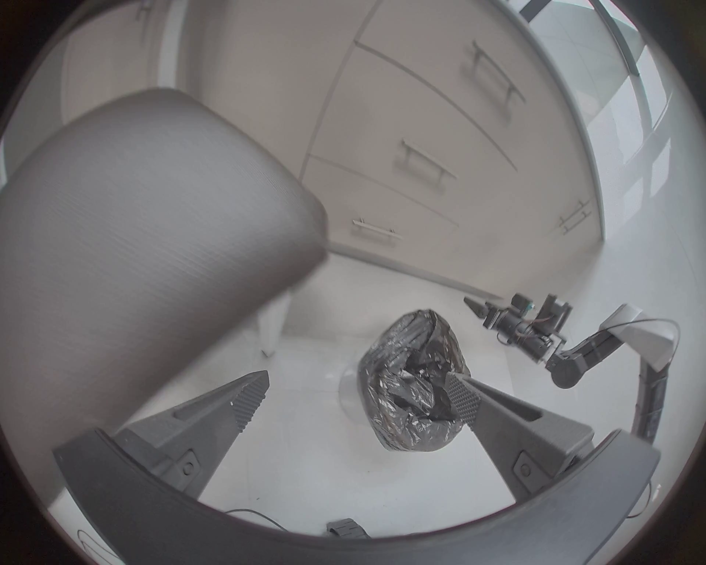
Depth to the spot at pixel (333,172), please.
15 inches
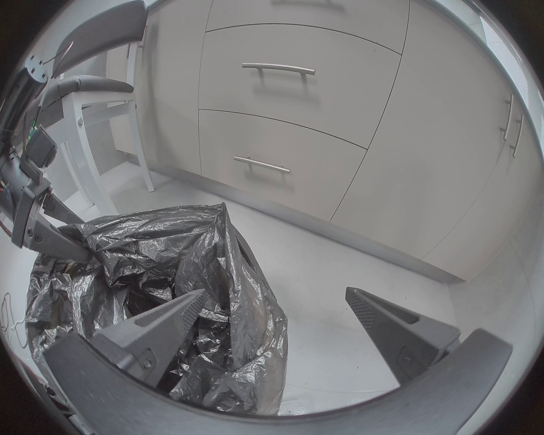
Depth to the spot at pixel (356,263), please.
18 inches
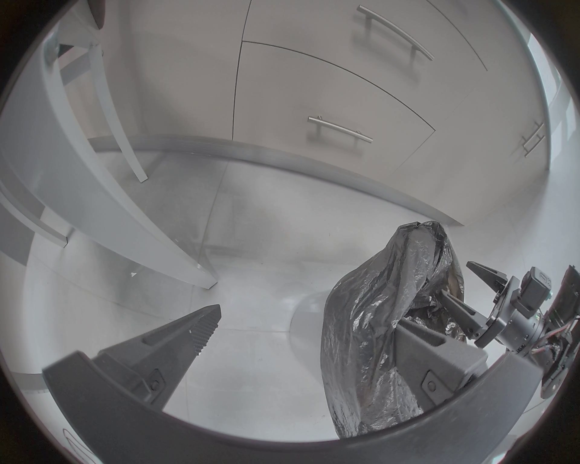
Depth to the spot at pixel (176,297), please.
11 inches
